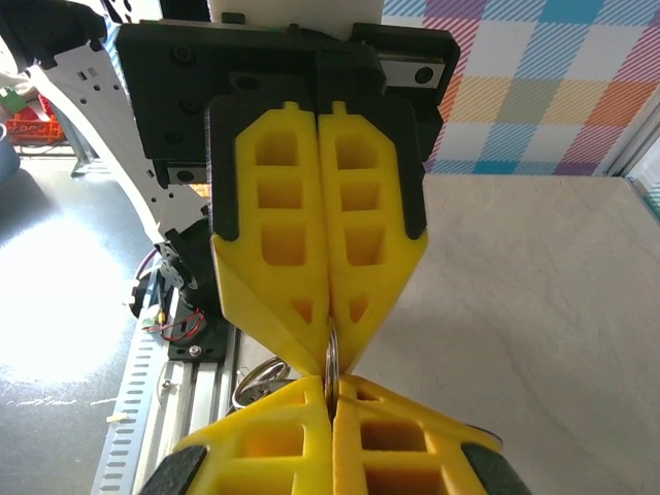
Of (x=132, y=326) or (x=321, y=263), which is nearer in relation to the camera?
(x=321, y=263)

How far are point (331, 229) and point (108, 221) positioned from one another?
644mm

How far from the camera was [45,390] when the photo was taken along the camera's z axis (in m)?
0.469

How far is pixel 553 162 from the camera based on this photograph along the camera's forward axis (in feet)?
2.696

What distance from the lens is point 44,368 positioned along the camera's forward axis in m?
0.485

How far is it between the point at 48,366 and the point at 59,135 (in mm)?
473

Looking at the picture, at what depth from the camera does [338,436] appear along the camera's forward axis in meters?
0.066

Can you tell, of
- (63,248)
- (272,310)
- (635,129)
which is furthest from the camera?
(635,129)

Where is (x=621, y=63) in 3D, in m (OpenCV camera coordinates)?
(0.487, -0.305, 0.660)

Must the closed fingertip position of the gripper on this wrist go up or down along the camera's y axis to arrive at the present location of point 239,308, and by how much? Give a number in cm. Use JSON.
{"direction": "up", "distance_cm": 2.1}

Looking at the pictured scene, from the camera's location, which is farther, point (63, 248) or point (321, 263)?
point (63, 248)

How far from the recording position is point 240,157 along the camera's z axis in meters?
0.095

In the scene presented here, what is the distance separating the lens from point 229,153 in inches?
3.73

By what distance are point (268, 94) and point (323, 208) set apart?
34mm

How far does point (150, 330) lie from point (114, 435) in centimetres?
12.5

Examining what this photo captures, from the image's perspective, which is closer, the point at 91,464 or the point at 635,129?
the point at 91,464

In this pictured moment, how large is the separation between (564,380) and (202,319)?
18.55 inches

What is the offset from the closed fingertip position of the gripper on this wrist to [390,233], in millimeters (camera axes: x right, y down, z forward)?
(14, -39, 3)

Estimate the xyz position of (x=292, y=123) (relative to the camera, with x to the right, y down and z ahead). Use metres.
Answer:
(-0.008, -0.031, 0.100)

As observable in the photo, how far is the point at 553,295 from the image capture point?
596 millimetres

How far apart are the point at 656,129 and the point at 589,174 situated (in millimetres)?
141

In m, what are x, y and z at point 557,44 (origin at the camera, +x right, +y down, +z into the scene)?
(0.364, -0.320, 0.629)

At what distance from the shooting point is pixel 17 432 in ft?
1.440

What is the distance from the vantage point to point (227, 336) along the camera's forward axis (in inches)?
20.31

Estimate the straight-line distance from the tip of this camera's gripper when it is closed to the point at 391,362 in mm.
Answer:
445

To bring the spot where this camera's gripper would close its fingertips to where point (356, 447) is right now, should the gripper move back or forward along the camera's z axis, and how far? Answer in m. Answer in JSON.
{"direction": "back", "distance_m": 0.030}

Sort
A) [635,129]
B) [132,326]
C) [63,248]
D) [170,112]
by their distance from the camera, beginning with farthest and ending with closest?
[635,129]
[63,248]
[132,326]
[170,112]
